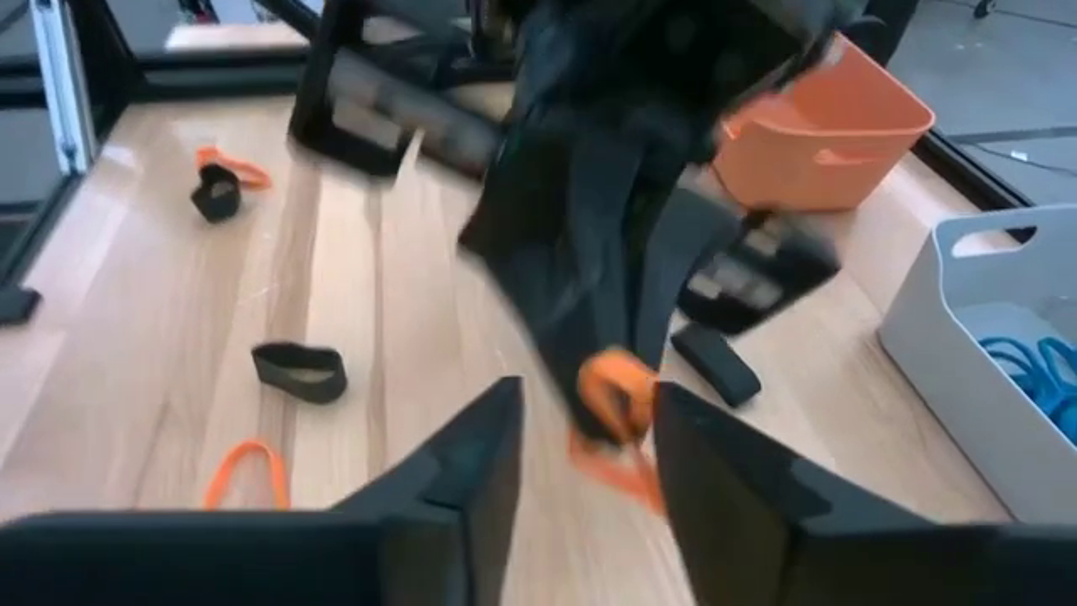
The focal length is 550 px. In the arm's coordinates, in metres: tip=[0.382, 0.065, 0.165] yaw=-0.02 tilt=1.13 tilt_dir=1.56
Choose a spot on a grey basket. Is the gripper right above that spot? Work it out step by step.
Grey basket: at (1000, 293)
Going straight down, the gripper lands at: (591, 444)
Error right in the picture ≈ 0.293 m
Error up in the picture ≈ 0.199 m
Picture right, in the arm's axes = (cos(yaw), sin(yaw)) = (cos(-0.02), sin(-0.02)) = (1.000, -0.020)
Picture up, in the arm's axes = (-sin(yaw), cos(yaw)) = (0.020, 1.000)
Move = error right × picture right + error up × picture up = 0.293 × (1.000, -0.020) + 0.199 × (0.020, 1.000) = (0.297, 0.193) m
New position = tip + move = (0.382, 0.065) + (0.297, 0.193) = (0.679, 0.258) m
Distance to move = √(0.297² + 0.193²) = 0.354 m
Lined up (within 0.02 m)? 0.354 ≥ 0.02, so no
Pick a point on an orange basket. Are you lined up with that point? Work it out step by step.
Orange basket: at (813, 145)
Going straight down, the gripper lands at: (591, 444)
Error right in the picture ≈ 0.174 m
Error up in the picture ≈ 0.282 m
Picture right, in the arm's axes = (cos(yaw), sin(yaw)) = (cos(-0.02), sin(-0.02)) = (1.000, -0.020)
Picture up, in the arm's axes = (-sin(yaw), cos(yaw)) = (0.020, 1.000)
Move = error right × picture right + error up × picture up = 0.174 × (1.000, -0.020) + 0.282 × (0.020, 1.000) = (0.180, 0.279) m
New position = tip + move = (0.382, 0.065) + (0.180, 0.279) = (0.562, 0.344) m
Distance to move = √(0.180² + 0.279²) = 0.332 m
Lined up (within 0.02 m)? 0.332 ≥ 0.02, so no
